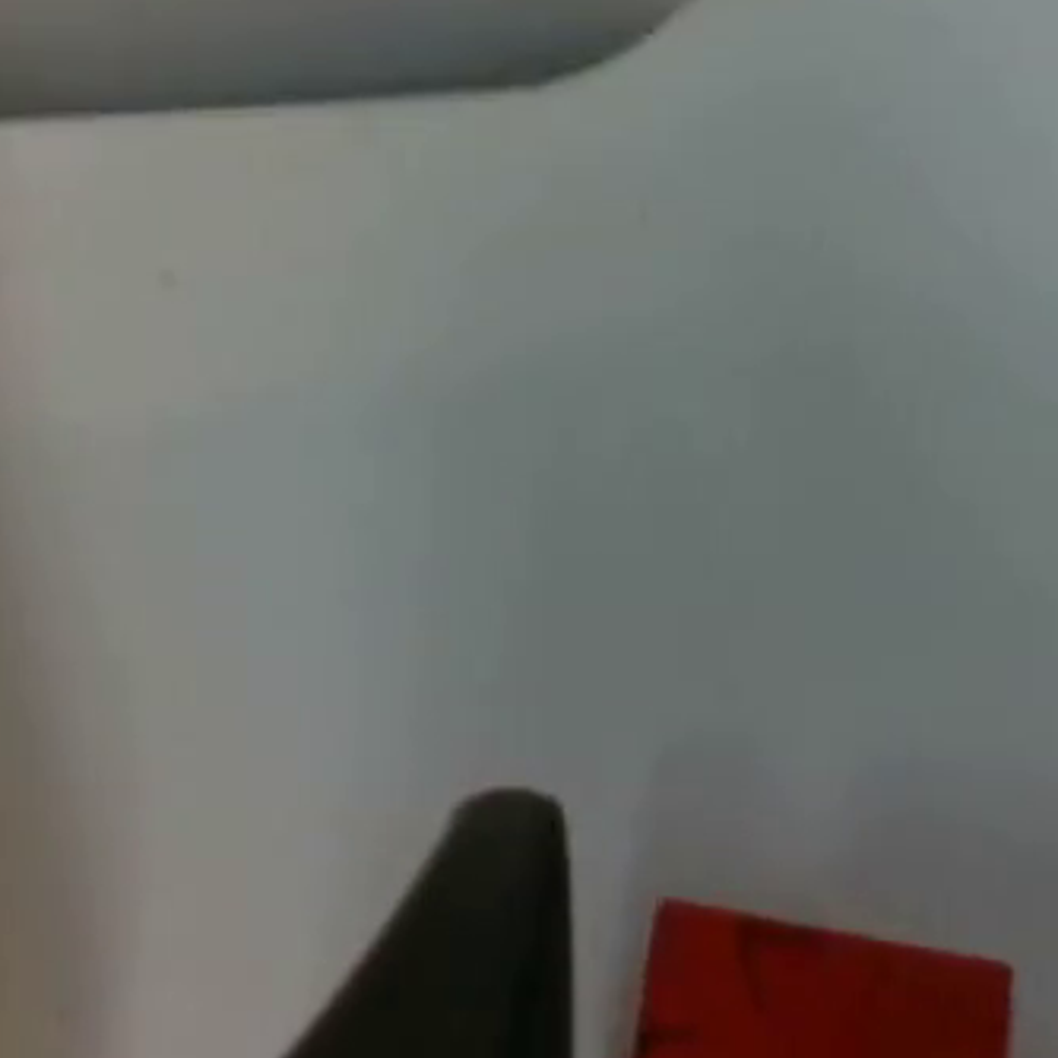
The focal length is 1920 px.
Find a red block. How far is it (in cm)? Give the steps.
Location: (761, 1015)
Opposite edges: (640, 1006), (1010, 1026)
Size in the image = sqrt((1010 - 640)^2 + (1026 - 1006)^2) = 371 px
True size ≈ 4.7 cm
Depth = focal length * true size / size in the image = 1920 * 4.7 / 371 = 24.3 cm
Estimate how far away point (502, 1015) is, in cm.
8.5
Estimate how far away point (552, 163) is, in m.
0.38
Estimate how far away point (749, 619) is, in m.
0.33
